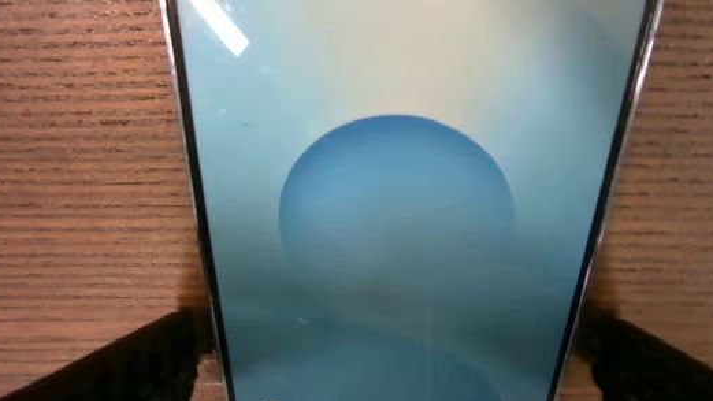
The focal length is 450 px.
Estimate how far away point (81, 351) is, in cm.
10.0
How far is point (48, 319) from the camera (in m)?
0.097
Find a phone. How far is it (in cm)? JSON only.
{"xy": [408, 69], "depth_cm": 6.9}
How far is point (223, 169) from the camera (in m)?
0.074
